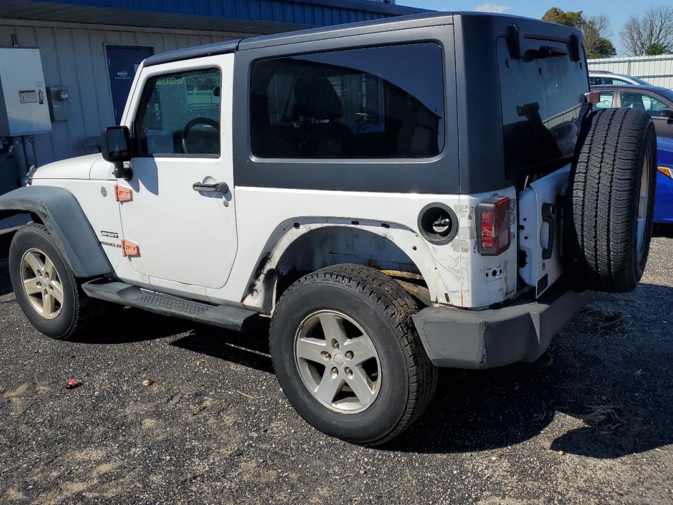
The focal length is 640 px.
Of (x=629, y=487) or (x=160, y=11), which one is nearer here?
(x=629, y=487)

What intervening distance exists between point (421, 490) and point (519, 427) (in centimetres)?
80

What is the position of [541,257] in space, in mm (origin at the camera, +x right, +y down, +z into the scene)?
(989, 26, 3130)

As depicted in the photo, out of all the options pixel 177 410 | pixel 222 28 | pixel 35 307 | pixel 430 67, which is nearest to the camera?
pixel 430 67

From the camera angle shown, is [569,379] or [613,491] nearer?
[613,491]

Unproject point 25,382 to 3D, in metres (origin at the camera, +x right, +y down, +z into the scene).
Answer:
(-2.03, 0.85, 4.19)

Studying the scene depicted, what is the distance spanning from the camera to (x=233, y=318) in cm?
372

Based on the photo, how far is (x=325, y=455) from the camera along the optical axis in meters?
3.29

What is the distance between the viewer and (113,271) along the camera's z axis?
4.52 metres

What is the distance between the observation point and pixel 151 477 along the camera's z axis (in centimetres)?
313

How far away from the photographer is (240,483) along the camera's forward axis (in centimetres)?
307

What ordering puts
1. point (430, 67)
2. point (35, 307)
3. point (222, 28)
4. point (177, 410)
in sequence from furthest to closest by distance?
point (222, 28) → point (35, 307) → point (177, 410) → point (430, 67)

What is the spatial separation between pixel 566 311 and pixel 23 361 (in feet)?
11.8

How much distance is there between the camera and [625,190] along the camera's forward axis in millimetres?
3036

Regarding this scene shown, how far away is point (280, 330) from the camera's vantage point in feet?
11.2

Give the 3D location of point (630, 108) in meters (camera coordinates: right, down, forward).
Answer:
(1.50, -0.73, 3.30)

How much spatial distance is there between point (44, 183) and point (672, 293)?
5127 millimetres

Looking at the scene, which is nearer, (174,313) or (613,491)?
(613,491)

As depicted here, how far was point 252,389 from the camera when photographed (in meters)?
4.01

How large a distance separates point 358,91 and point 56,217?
8.09ft

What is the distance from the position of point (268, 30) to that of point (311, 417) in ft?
35.4

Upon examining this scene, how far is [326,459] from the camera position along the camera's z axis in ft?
10.7

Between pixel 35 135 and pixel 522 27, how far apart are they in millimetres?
8851
